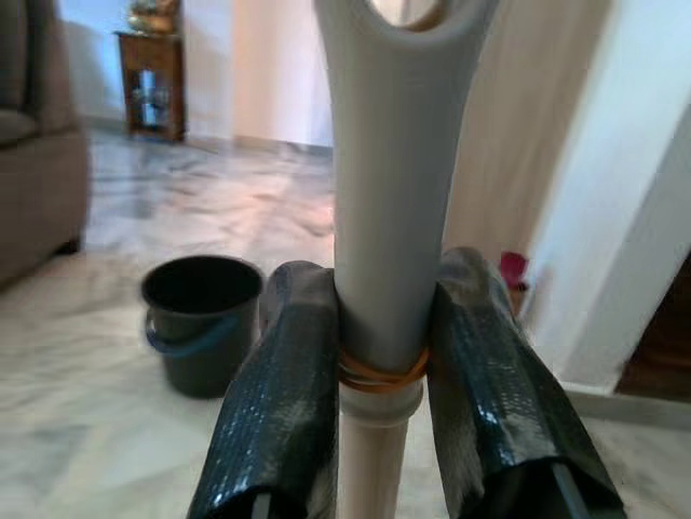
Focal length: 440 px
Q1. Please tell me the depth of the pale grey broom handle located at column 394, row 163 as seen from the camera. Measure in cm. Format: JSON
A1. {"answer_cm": 6.8}

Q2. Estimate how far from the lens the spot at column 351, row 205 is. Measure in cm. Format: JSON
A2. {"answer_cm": 7.4}

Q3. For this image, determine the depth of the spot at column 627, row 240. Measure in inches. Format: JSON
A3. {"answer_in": 36.1}

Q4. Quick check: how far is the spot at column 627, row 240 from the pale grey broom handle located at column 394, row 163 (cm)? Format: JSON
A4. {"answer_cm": 102.9}

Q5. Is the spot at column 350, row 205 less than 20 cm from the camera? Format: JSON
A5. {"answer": true}

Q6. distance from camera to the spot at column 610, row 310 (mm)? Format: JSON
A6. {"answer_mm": 979}

